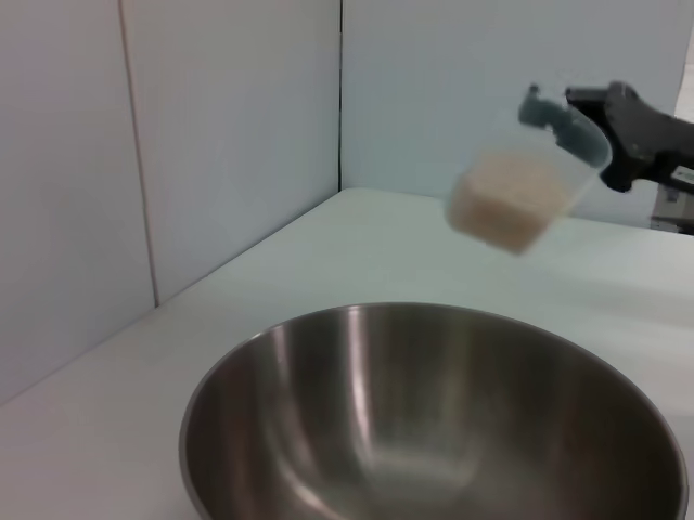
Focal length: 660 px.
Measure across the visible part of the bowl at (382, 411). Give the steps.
Physical size ≈ 21.8 cm
Edge pixels: (187, 411), (657, 411)
Size in the image = 657 - 187 = 470 px
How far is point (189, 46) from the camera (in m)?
0.565
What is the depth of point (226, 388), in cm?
34.2
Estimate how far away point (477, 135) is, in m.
0.817
